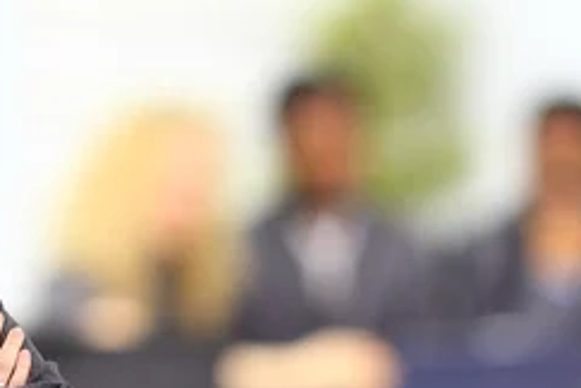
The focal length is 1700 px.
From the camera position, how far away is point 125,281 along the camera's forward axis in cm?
346

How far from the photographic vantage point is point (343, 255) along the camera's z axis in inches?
163

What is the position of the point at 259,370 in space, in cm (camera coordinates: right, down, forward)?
(-6, 37, 354)

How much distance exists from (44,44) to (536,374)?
4.20m

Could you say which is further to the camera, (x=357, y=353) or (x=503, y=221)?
(x=503, y=221)

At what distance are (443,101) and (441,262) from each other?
279 cm

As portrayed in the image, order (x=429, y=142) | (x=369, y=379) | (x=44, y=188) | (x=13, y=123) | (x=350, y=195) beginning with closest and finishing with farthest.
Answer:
(x=13, y=123) < (x=369, y=379) < (x=350, y=195) < (x=44, y=188) < (x=429, y=142)

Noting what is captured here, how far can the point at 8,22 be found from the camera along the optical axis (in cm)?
221

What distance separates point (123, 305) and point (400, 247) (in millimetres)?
1049

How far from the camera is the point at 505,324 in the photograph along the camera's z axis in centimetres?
422

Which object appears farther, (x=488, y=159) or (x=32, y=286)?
(x=488, y=159)

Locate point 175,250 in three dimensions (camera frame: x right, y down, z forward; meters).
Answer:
(-0.24, 0.12, 3.48)

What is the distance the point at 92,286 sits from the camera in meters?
3.52

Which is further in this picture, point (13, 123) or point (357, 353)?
point (357, 353)

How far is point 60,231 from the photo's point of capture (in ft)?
12.2

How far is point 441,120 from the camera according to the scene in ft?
23.2

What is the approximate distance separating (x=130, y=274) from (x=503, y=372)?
0.93 meters

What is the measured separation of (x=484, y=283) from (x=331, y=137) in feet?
1.96

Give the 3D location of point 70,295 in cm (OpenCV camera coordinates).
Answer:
(-46, 21, 353)

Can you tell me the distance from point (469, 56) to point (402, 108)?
42cm

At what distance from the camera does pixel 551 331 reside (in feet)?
13.5

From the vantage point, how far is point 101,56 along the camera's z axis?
22.6ft

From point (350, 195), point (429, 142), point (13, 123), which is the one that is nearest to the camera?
point (13, 123)
